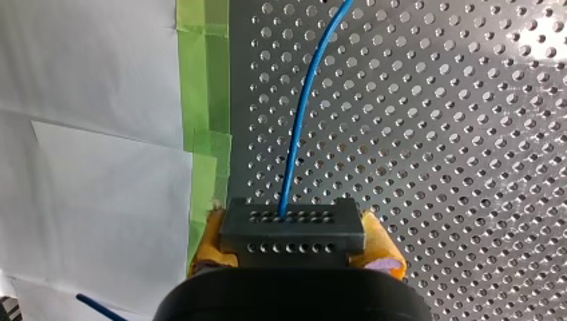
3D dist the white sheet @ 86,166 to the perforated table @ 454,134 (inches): 15.5
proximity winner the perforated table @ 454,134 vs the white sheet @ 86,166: perforated table
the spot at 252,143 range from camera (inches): 16.0
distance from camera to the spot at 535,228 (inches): 15.2
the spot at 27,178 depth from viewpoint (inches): 19.4
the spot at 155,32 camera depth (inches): 15.2
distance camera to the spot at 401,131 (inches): 14.8
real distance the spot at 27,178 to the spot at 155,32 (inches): 10.2
